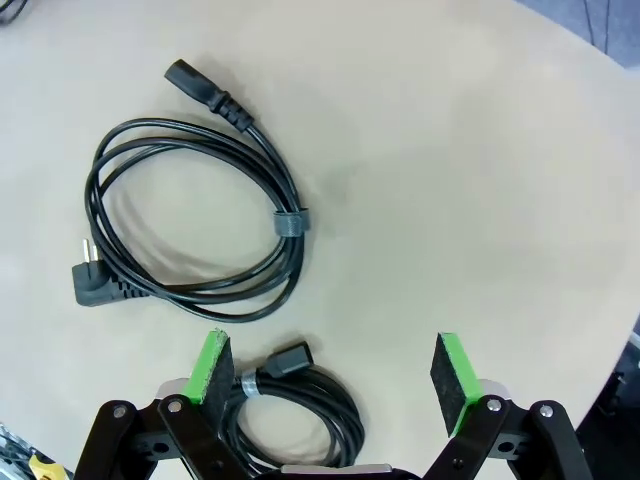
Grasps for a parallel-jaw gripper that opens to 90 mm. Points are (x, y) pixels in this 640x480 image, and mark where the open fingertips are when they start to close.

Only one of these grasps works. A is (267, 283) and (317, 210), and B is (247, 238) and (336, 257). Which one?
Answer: B

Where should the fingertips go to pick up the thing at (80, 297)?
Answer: [[161, 106], [172, 160]]

